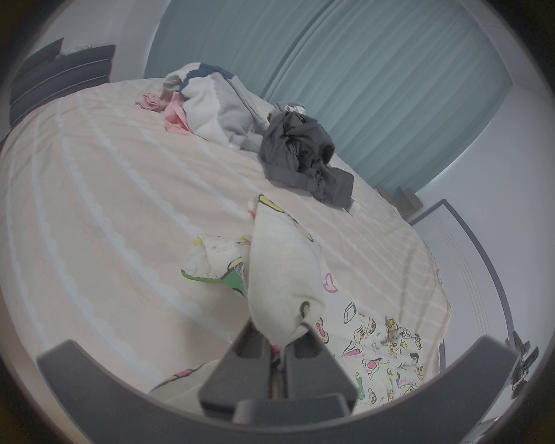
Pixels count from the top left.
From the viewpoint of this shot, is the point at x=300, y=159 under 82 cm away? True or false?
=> True
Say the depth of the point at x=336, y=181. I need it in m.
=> 0.401
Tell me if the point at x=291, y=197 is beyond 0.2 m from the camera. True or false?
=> True
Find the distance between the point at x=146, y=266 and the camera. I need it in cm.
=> 12.8
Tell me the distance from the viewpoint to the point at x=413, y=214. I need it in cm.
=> 115.1
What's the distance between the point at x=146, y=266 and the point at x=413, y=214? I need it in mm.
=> 1799
